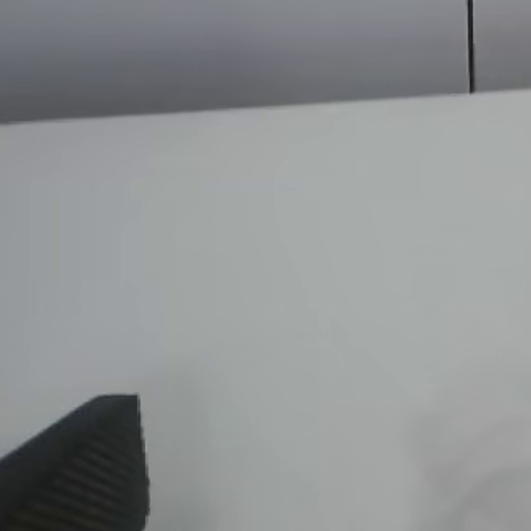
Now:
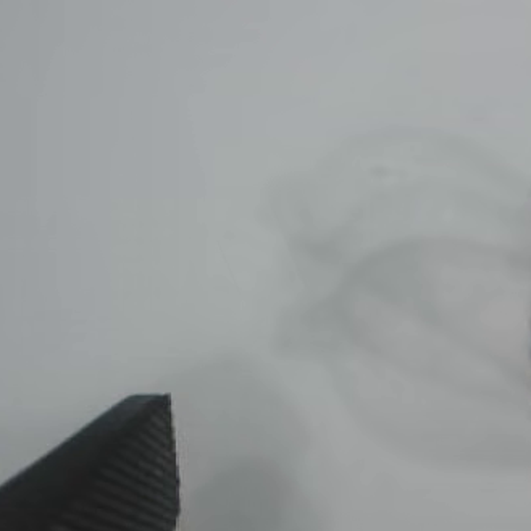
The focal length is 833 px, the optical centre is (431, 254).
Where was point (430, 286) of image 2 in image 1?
[525, 508]
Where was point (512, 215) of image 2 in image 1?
out of view
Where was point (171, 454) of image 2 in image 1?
on the gripper
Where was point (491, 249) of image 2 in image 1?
out of view
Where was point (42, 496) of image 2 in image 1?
on the gripper
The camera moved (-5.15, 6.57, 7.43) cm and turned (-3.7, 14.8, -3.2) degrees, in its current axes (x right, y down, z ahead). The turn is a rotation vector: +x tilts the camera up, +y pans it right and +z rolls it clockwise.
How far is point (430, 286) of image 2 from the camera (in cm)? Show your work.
Match in image 1: (525, 508)
Lens distortion: small
Corrected for the turn = (525, 508) rotated by (3.7, -14.8, 3.2) degrees = (296, 450)
Parallax in y = 450 − 286 = 164 px
Pixels from centre = 450 − 254 = 196 px
Depth = (focal length × move down − pixels from centre × move ahead) / parallax = (833 × 6.57 − 196 × 7.43) / 164 = (5472.81 − 1456.28) / 164 = 4016.53 / 164 = 24.5 cm
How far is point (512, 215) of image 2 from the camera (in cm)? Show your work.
Match in image 1: out of view, so can't triangulate
Depth ≈ 26.9 cm
